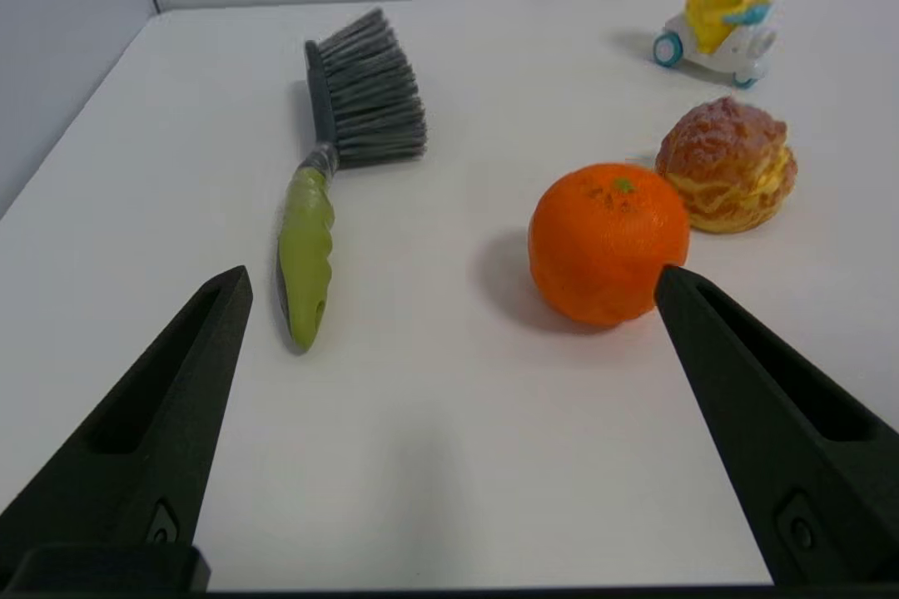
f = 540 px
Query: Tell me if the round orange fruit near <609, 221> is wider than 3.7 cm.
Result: yes
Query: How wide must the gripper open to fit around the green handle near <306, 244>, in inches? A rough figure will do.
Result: 1 in
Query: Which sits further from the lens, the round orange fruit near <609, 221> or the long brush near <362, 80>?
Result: the long brush
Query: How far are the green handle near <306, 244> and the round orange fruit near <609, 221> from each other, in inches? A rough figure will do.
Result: 6 in
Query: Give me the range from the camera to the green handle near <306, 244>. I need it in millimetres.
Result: 286 mm
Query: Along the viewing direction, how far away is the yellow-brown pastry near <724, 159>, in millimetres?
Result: 290 mm
